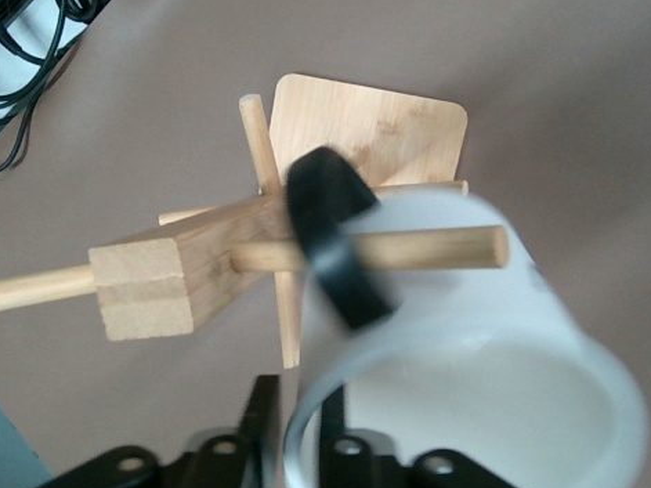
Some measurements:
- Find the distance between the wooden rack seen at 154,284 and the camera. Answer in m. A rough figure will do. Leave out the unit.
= 0.13
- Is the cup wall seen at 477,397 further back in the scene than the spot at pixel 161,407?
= no
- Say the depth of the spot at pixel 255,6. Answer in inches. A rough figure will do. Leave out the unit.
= 17
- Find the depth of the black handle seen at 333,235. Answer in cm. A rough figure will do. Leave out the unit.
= 13
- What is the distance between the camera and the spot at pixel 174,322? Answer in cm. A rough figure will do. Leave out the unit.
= 13
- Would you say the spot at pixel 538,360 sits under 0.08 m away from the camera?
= no
